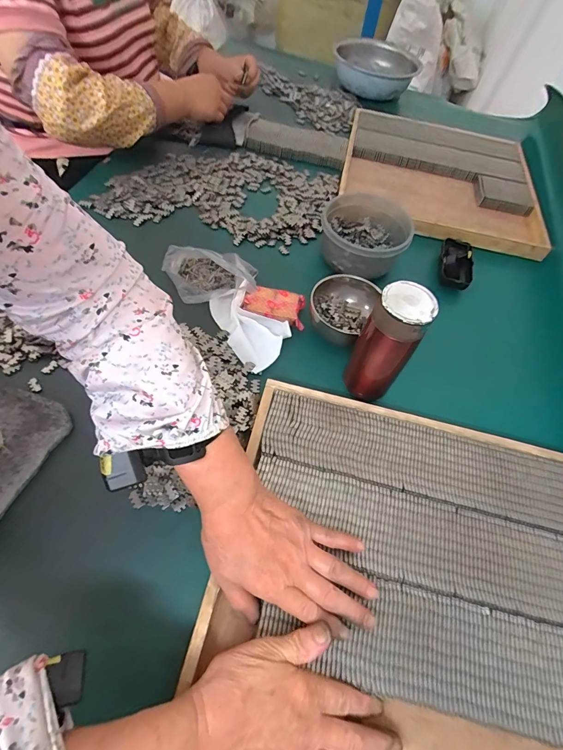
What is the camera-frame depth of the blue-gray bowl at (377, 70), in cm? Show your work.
Opposite edges: (334, 66), (421, 66)
Physical span across the view ≈ 24.2 cm
Span in the image = 421 - 334 = 87 px
Focal length ≈ 370 px
Depth = focal length * physical span / span in the image = 370 * 24.2 / 87 = 102.9 cm
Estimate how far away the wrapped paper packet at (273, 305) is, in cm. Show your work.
Opposite edges: (241, 303), (303, 326)
Physical span across the view ≈ 9.8 cm
Span in the image = sqrt((303 - 241)^2 + (326 - 303)^2) = 66 px
Depth = focal length * physical span / span in the image = 370 * 9.8 / 66 = 54.9 cm
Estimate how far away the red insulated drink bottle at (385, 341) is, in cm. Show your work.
Opposite edges: (420, 284), (359, 400)
Physical span across the view ≈ 15.2 cm
Span in the image = sqrt((420 - 359)^2 + (400 - 284)^2) = 131 px
Depth = focal length * physical span / span in the image = 370 * 15.2 / 131 = 42.9 cm
